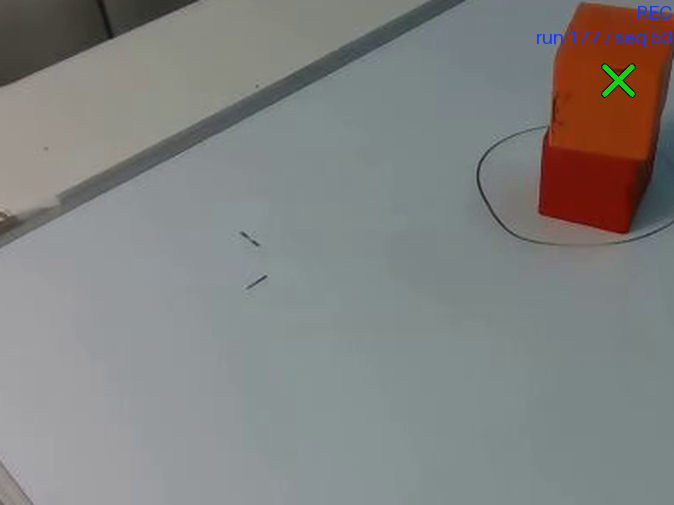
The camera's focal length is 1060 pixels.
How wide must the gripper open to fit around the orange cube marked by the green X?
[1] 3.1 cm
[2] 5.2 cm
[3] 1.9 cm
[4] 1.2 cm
2
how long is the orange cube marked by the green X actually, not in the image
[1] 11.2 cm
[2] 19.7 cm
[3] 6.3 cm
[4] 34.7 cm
1
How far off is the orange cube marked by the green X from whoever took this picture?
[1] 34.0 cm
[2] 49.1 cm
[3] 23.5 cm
2
